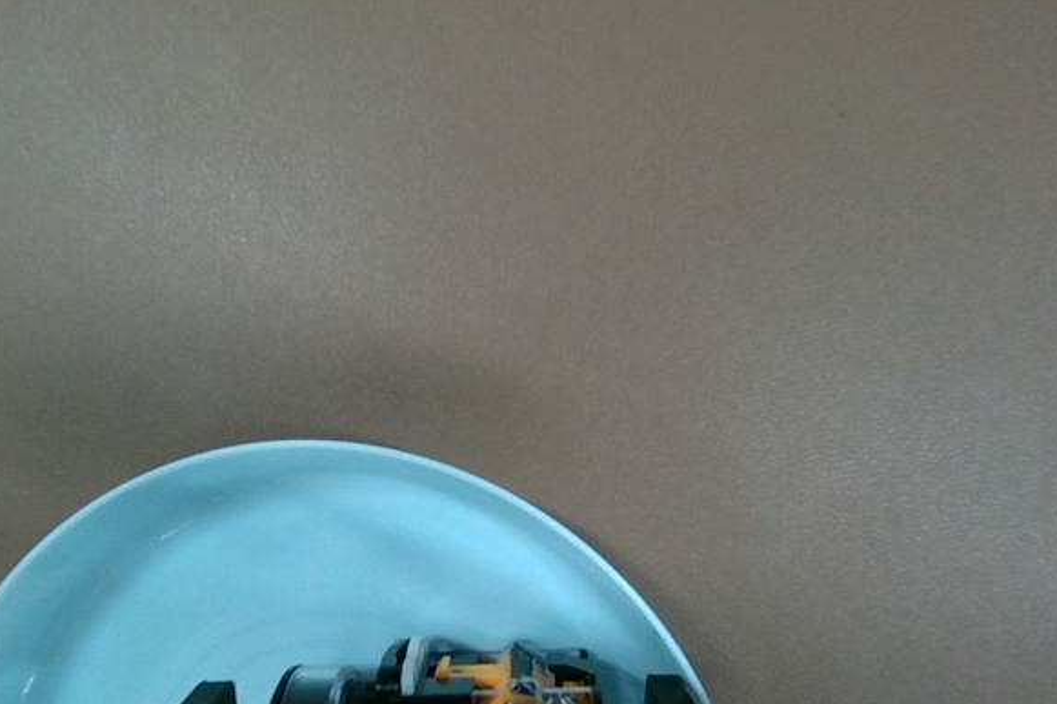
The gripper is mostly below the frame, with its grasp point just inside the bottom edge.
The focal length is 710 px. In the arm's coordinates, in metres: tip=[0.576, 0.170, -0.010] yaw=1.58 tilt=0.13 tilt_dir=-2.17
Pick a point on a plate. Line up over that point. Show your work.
Plate: pixel (242, 563)
Going straight down, the gripper lands at: (445, 692)
Error right in the picture ≈ -0.049 m
Error up in the picture ≈ 0.029 m
Picture right, in the arm's axes = (cos(yaw), sin(yaw)) = (cos(1.58), sin(1.58)) = (-0.009, 1.000)
Picture up, in the arm's axes = (-sin(yaw), cos(yaw)) = (-1.000, -0.009)
Move = error right × picture right + error up × picture up = -0.049 × (-0.009, 1.000) + 0.029 × (-1.000, -0.009) = (-0.029, -0.049) m
Goal = tip + move = (0.576, 0.170) + (-0.029, -0.049) = (0.547, 0.121) m
Length of the move = √((-0.029)² + (-0.049)²) = 0.057 m
Lined up to begin with (within 0.02 m)? 0.057 ≥ 0.02, so no
